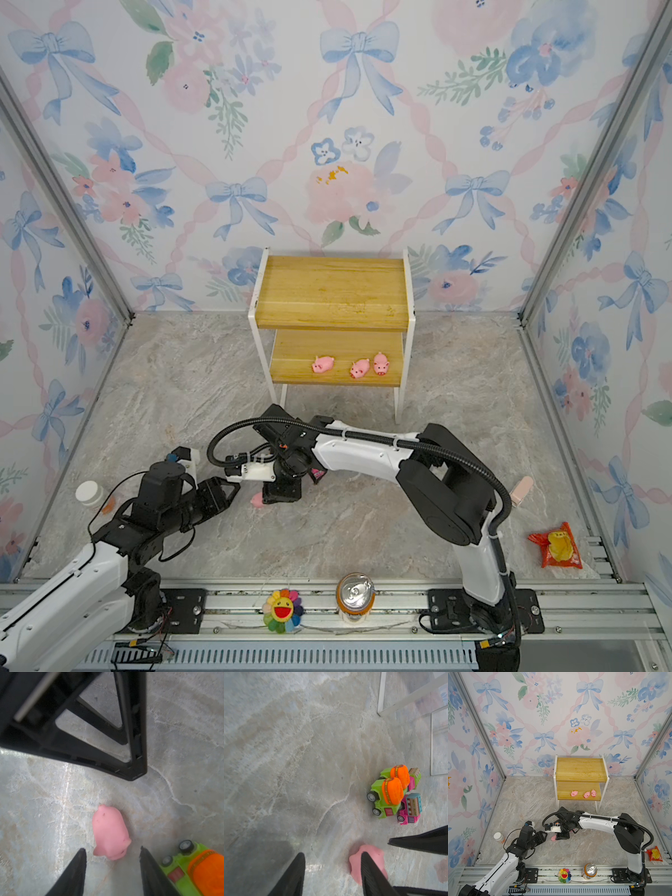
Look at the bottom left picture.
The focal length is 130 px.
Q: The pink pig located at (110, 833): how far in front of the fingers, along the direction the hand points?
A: ~0.6 in
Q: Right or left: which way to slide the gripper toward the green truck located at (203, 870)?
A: Right
